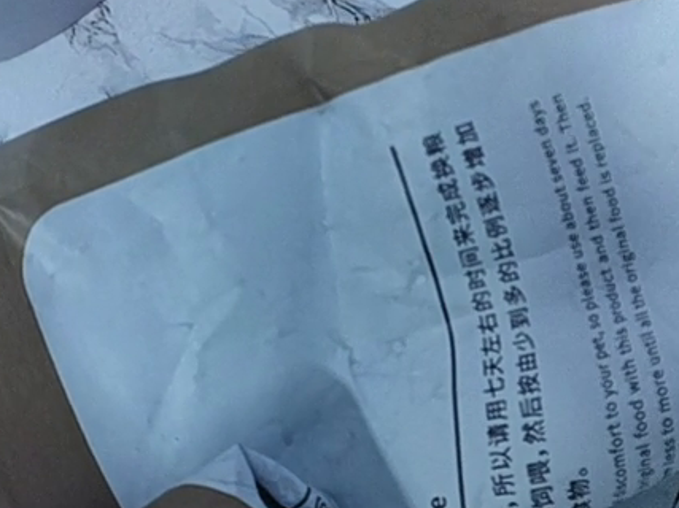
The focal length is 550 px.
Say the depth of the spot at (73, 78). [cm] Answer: 17.4 centimeters.
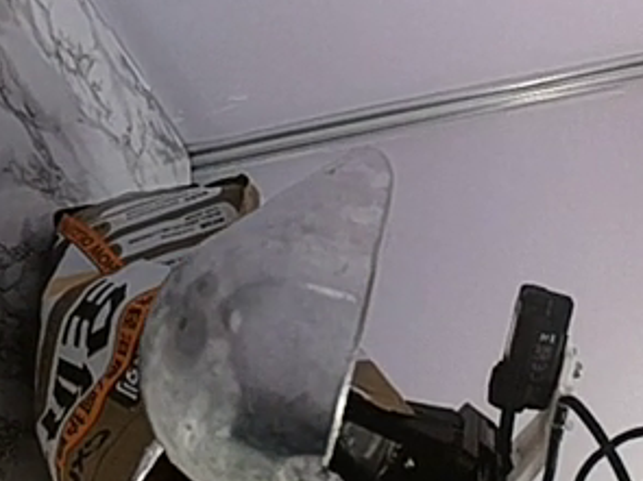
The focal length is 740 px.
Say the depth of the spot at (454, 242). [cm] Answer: 96.8 centimeters.
